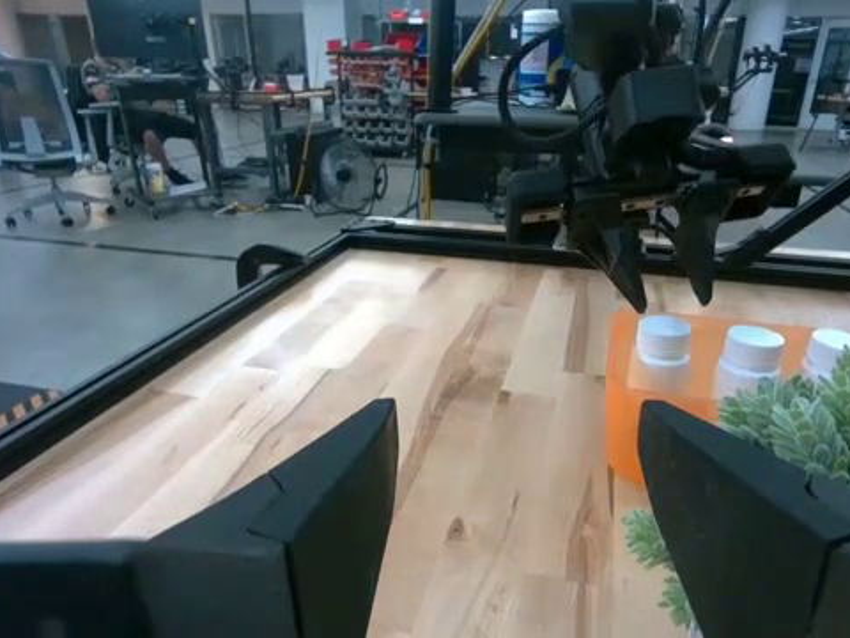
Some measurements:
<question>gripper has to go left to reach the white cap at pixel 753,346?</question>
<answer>No.</answer>
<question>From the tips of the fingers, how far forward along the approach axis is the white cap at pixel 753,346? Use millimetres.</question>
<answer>About 238 millimetres.</answer>
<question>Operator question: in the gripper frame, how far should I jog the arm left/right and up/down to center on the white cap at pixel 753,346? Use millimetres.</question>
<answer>168 millimetres right and 80 millimetres down.</answer>
